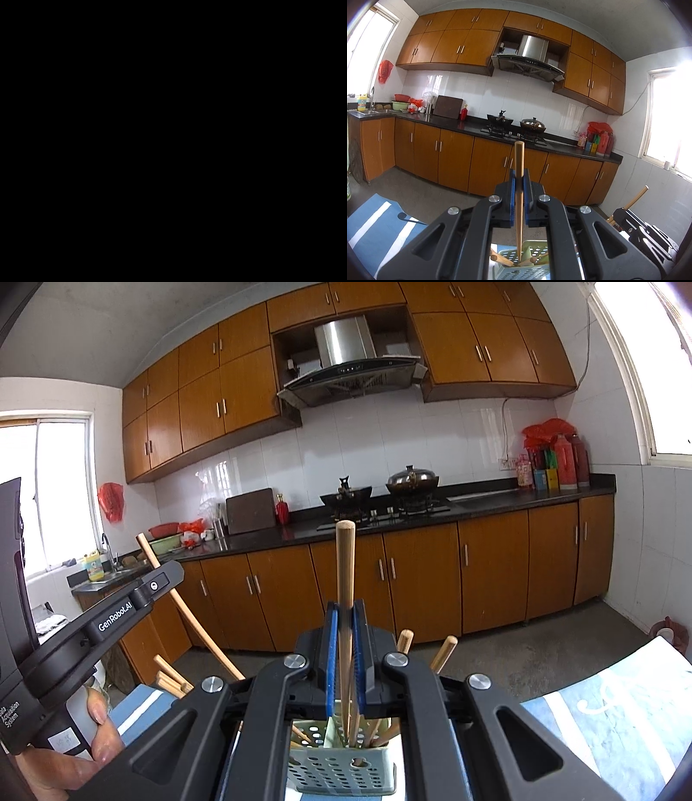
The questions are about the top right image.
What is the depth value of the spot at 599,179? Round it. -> ~5ft
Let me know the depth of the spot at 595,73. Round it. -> ~5ft
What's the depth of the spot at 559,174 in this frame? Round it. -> ~5ft
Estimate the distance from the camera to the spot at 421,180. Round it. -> ~4ft
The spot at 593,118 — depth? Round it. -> ~6ft
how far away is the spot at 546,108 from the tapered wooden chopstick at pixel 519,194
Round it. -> ~6ft
